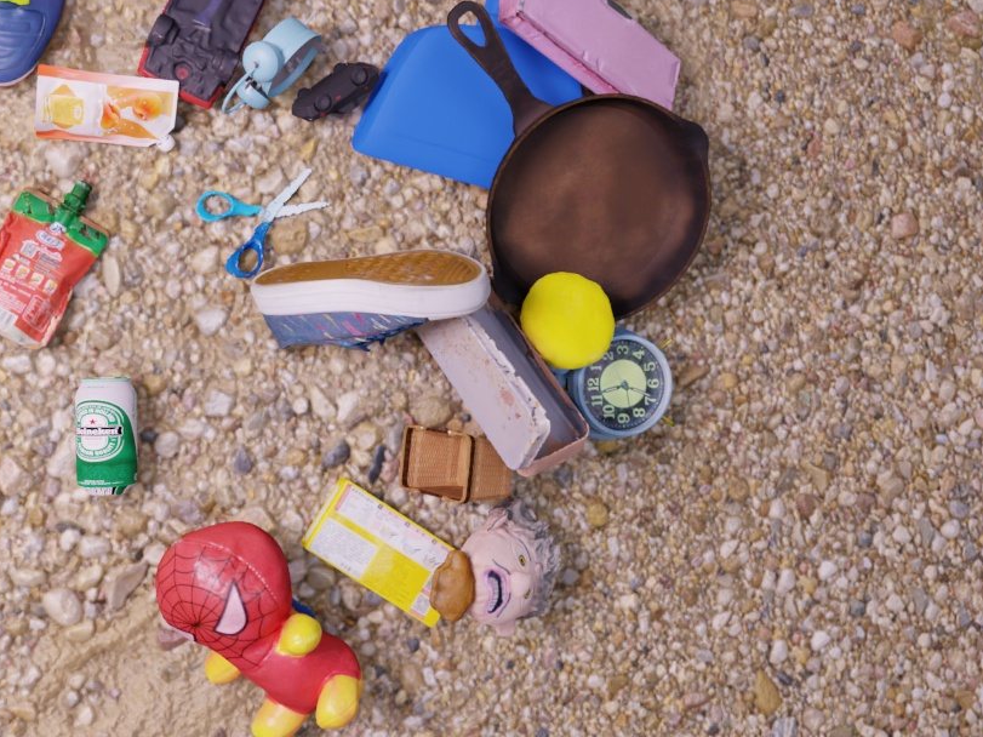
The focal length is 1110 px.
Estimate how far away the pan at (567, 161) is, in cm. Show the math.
Endpoints: (460, 2), (657, 299)
Real span ≈ 33.8 cm
Span in the image = sqrt((657 - 460)^2 + (299 - 2)^2) = 356 px
Depth = focal length * real span / span in the image = 1110 * 33.8 / 356 = 105.4 cm
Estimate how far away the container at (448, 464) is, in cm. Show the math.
Endpoints: (400, 458), (512, 476)
Real span ≈ 10.6 cm
Span in the image = sqrt((512 - 400)^2 + (476 - 458)^2) = 113 px
Depth = focal length * real span / span in the image = 1110 * 10.6 / 113 = 104.1 cm
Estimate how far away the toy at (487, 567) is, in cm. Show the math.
Endpoints: (544, 522), (449, 621)
Real span ≈ 12.8 cm
Span in the image = sqrt((544 - 449)^2 + (621 - 522)^2) = 137 px
Depth = focal length * real span / span in the image = 1110 * 12.8 / 137 = 103.7 cm
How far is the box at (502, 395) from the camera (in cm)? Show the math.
Endpoints: (459, 317), (559, 464)
Real span ≈ 16.2 cm
Span in the image = sqrt((559 - 459)^2 + (464 - 317)^2) = 178 px
Depth = focal length * real span / span in the image = 1110 * 16.2 / 178 = 101.0 cm
